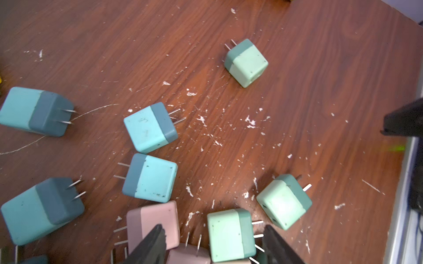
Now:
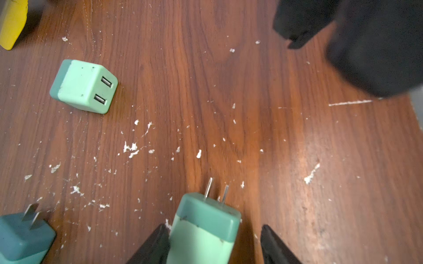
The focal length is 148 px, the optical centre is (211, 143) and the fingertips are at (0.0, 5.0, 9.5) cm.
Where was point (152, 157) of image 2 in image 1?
[261, 137]
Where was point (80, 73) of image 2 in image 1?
[255, 57]
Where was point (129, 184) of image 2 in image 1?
[240, 142]
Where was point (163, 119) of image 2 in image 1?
[278, 120]
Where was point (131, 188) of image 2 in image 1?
[240, 145]
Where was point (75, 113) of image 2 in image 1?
[220, 69]
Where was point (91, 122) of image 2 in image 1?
[230, 85]
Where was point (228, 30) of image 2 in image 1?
[336, 101]
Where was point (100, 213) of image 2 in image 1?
[213, 145]
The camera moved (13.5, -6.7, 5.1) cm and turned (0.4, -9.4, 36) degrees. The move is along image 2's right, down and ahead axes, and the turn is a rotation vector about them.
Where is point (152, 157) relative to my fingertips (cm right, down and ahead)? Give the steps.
In image 1: (261, 137)
Lens distortion: small
Corrected for the turn = (261, 137) rotated by (-0.4, 9.4, -36) degrees = (274, 100)
Parallax in x = 274 - 152 = 122 px
Pixels from centre = 274 - 211 = 63 px
Depth = (focal length * move right - pixels from centre * move ahead) / parallax = (148 * 13.5 - 63 * 5.1) / 122 = (1998 - 321.3) / 122 = 1676.7 / 122 = 13.7 cm
Right of the camera = (x - centre x) * depth / focal length = (152 - 211) * 13.7 / 148 = -5.5 cm
Down from the camera = (y - centre y) * depth / focal length = (157 - 143) * 13.7 / 148 = 1.3 cm
Offset = (right, down, depth) - fingertips = (-5.5, 1.3, 13.7) - (0.0, 5.0, 9.5) = (-5.5, -3.7, 4.2) cm
Between the fingers? no
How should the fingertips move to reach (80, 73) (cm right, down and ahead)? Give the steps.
In image 1: (255, 57)
Lens distortion: small
Corrected for the turn = (255, 57) rotated by (-0.4, 9.4, -36) degrees = (219, 39)
Parallax in x = 219 - 80 = 139 px
Pixels from centre = 219 - 211 = 8 px
Depth = (focal length * move right - pixels from centre * move ahead) / parallax = (148 * 13.5 - 8 * 5.1) / 139 = (1998 - 40.8) / 139 = 1957.2 / 139 = 14.1 cm
Right of the camera ≈ -12.5 cm
Down from the camera ≈ -6.3 cm
Offset = (right, down, depth) - fingertips = (-12.5, -6.3, 14.1) - (0.0, 5.0, 9.5) = (-12.5, -11.3, 4.6) cm
Between the fingers? no
